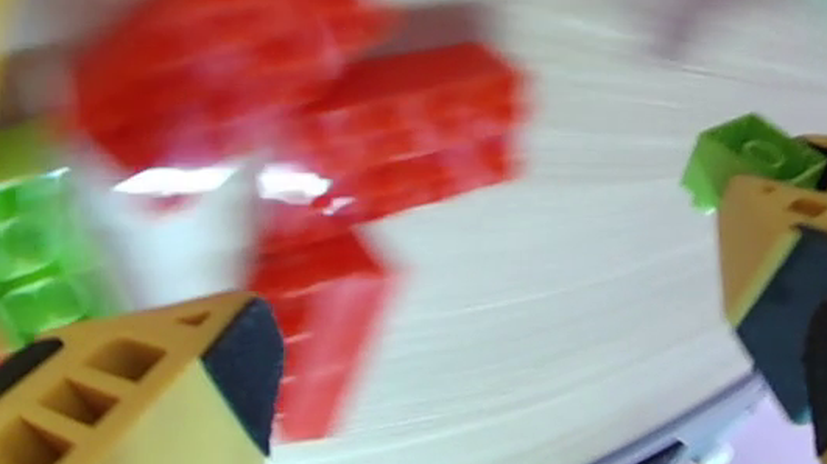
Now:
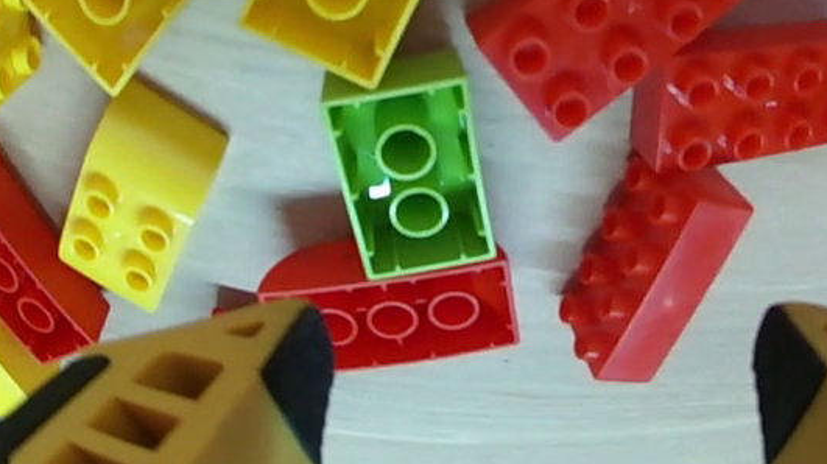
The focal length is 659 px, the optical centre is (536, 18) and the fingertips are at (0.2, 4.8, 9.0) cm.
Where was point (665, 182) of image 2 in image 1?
[303, 248]
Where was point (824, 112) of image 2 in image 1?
[474, 158]
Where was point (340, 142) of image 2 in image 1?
out of view
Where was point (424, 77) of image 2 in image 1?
[20, 167]
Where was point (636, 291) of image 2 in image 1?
[296, 360]
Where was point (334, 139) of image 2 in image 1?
out of view
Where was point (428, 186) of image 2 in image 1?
[58, 274]
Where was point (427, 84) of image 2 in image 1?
[23, 177]
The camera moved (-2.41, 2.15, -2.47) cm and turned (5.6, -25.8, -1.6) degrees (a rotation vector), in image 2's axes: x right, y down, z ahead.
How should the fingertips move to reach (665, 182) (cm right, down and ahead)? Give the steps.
In image 1: (303, 248)
Lens distortion: small
Without the rotation = (303, 248) rotated by (-5.6, 25.8, 1.6) degrees = (599, 306)
Disparity in y = 306 - 182 = 124 px
Pixels from centre = 306 - 18 = 288 px
Depth = (focal length * move down - pixels from centre * move ahead) / disparity = (659 * 2.15 - 288 * (-2.47)) / 124 = (1416.85 - (-711.36)) / 124 = 2128.21 / 124 = 17.2 cm
Right of the camera ~ 3.5 cm
Down from the camera ~ 4.5 cm
From the fingertips = (right, down, depth) - fingertips = (3.5, 4.5, 17.2) - (0.2, 4.8, 9.0) = (3.3, -0.3, 8.2) cm
Would the fingertips close on that exact spot? no
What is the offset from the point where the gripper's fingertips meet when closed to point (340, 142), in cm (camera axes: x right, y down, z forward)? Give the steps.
In image 1: out of view, so can't triangulate
Depth by eye ~ 13.4 cm
Right of the camera ~ -4.2 cm
Down from the camera ~ 2.6 cm
From the fingertips = (right, down, depth) - fingertips = (-4.2, 2.6, 13.4) - (0.2, 4.8, 9.0) = (-4.4, -2.2, 4.4) cm
Would the fingertips close on that exact spot? no
